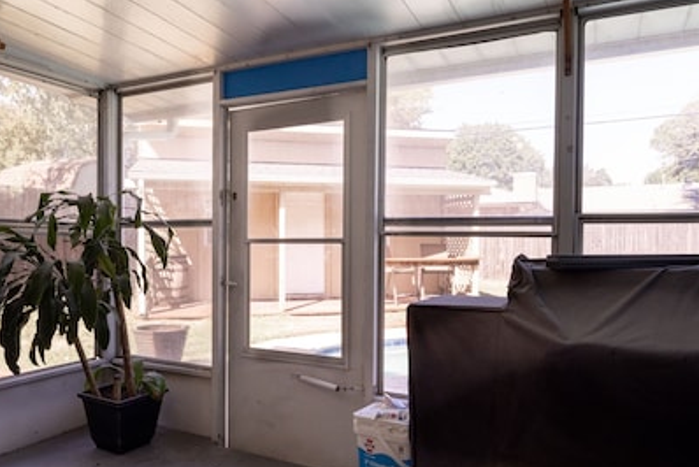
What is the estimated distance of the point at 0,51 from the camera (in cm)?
308

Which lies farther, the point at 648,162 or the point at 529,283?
the point at 648,162

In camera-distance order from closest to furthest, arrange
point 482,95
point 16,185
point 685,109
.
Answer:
point 685,109 → point 482,95 → point 16,185

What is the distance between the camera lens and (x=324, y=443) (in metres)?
3.01

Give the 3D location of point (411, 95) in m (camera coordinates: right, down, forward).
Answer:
(0.35, -0.77, 2.89)

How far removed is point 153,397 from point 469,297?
220 cm

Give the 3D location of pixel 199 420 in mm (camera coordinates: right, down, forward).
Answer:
(-1031, 1287, 3503)

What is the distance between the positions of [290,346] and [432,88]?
1.74 metres

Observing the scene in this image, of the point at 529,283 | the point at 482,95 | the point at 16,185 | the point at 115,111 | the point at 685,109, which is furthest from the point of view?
the point at 115,111

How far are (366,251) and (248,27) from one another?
1.39 meters

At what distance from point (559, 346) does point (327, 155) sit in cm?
184

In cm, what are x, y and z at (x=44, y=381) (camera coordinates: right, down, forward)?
(-202, 99, 339)

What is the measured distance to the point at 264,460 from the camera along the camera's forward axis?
3.12 meters

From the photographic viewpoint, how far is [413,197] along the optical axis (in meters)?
2.86

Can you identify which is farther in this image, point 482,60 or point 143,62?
point 143,62

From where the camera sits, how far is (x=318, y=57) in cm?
310

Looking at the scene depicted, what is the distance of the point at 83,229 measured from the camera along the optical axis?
118 inches

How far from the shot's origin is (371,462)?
249 cm

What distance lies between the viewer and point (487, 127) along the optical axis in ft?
8.83

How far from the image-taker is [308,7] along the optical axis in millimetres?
2591

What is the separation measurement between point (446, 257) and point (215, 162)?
1.66 metres

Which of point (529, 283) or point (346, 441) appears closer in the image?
point (529, 283)

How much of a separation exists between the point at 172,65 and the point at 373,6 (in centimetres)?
159
